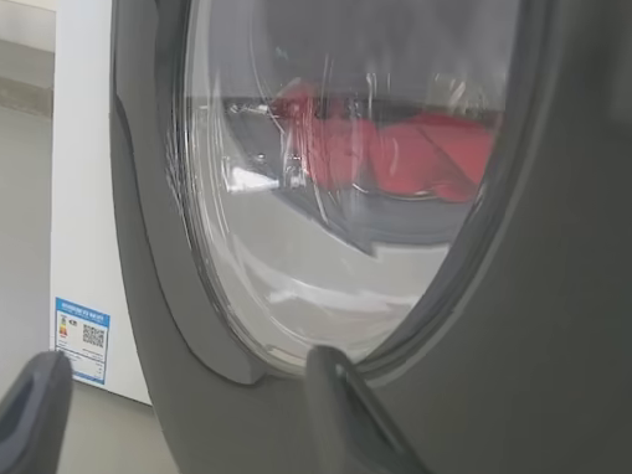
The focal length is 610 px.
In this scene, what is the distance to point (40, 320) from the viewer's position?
0.774m

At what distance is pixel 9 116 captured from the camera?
1227 millimetres

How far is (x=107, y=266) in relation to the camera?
0.602 metres

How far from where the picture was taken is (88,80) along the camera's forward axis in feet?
1.672

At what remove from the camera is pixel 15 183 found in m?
1.038

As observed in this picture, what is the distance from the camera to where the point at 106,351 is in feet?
2.170
